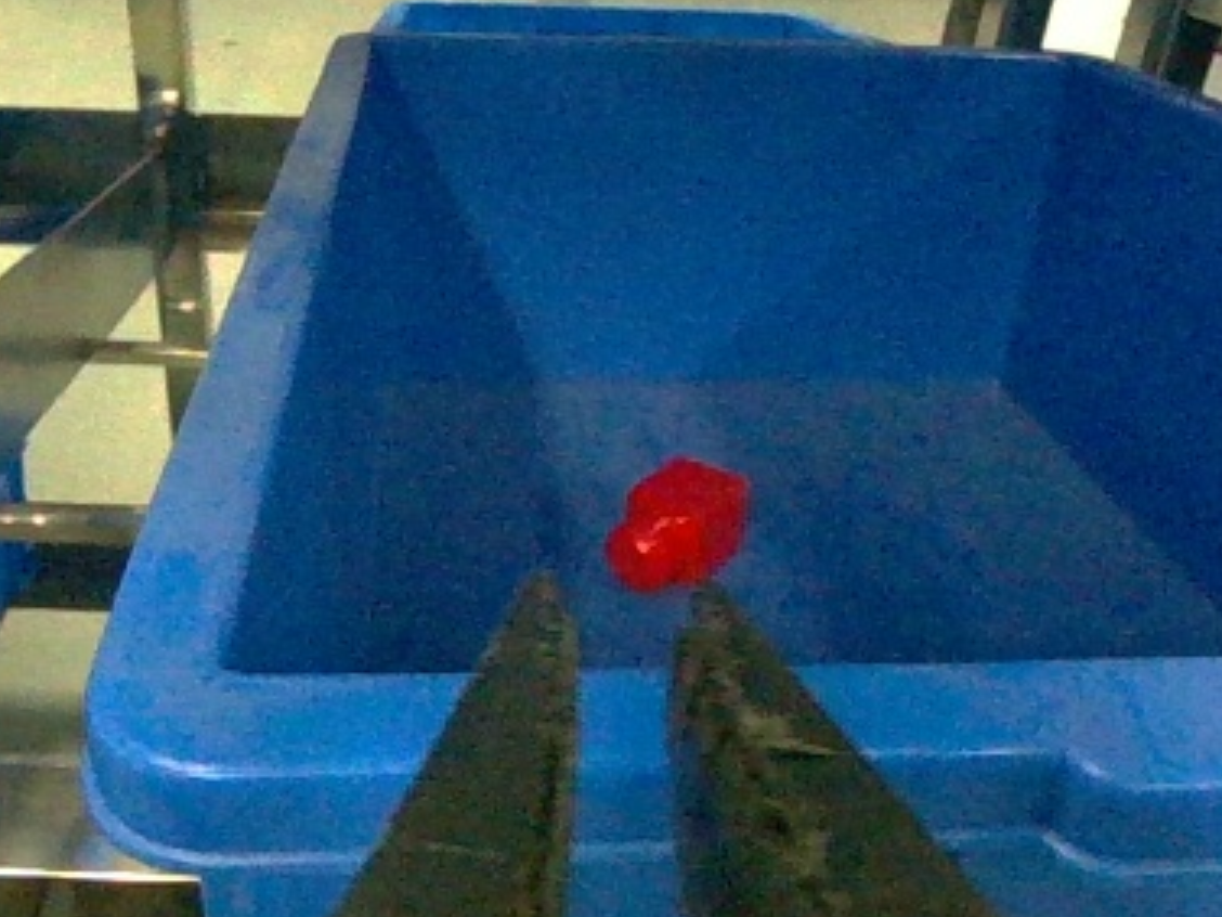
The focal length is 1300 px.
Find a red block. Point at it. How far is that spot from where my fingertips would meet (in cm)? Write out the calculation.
Where the fingertips would meet: pixel (606, 610), depth ≈ 10.1 cm
Red block: pixel (680, 525), depth ≈ 48.7 cm
Ahead = object depth - fingertip depth = 48.7 - 10.1 = 38.6 cm
Right of the fingertips ≈ 6.2 cm
Down from the fingertips ≈ 5.5 cm
Straight-line distance = √(ahead² + right² + down²) = √(38.6² + 6.2² + 5.5²) = 39.5 cm
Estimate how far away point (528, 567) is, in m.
0.499
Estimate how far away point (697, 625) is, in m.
0.091
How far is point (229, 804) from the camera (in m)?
0.152
